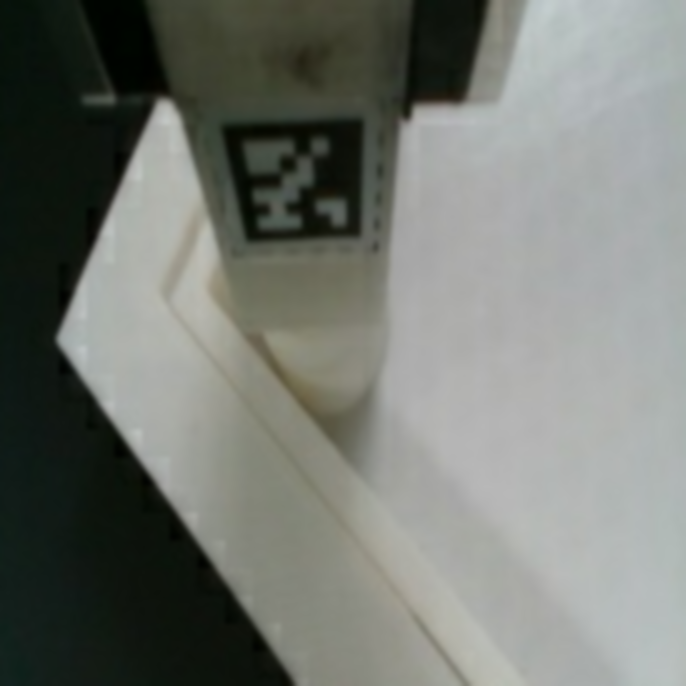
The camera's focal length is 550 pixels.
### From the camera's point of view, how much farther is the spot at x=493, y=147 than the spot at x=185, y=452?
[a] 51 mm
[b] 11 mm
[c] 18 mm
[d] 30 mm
d

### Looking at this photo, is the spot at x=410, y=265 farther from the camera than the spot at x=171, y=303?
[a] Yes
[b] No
a

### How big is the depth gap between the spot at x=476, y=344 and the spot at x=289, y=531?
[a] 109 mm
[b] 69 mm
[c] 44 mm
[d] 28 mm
d

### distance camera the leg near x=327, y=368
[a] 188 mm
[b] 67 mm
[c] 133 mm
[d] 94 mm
c

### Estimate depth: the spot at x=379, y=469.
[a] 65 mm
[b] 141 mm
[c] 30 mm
b

